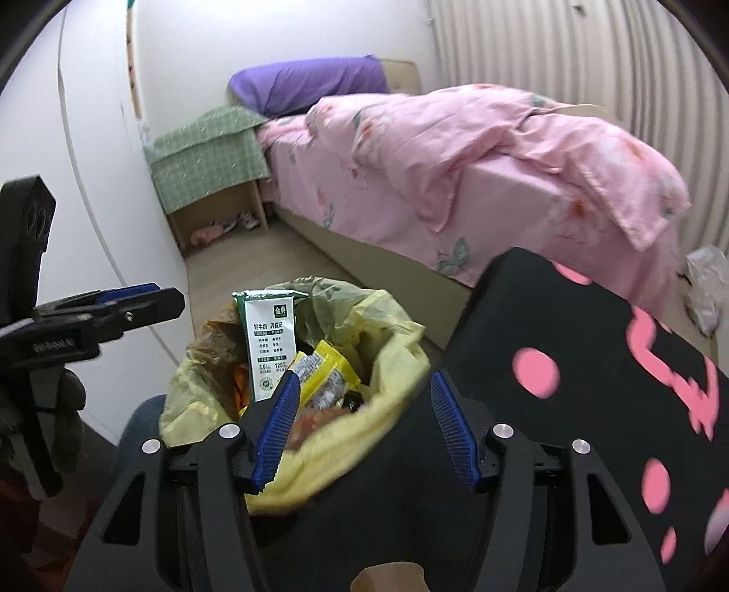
### Which object lies further away from the lens, the surface at 213,150 or the surface at 410,449?
surface at 213,150

### Which sits in front relative to the camera, the surface at 272,242 or the surface at 434,449?
surface at 434,449

### quick q: the surface at 234,246 under 400 centimeters from the cam? Reply YES or NO.
YES

